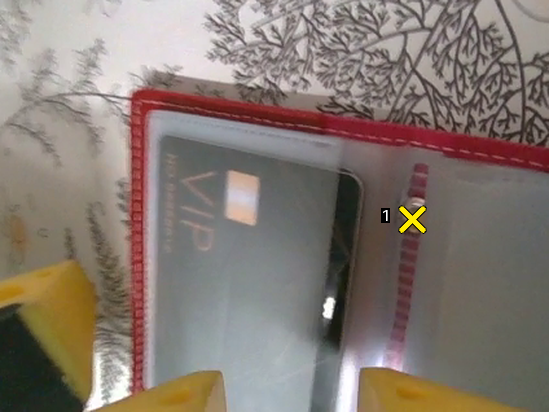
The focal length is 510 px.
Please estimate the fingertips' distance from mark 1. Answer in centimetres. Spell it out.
four centimetres
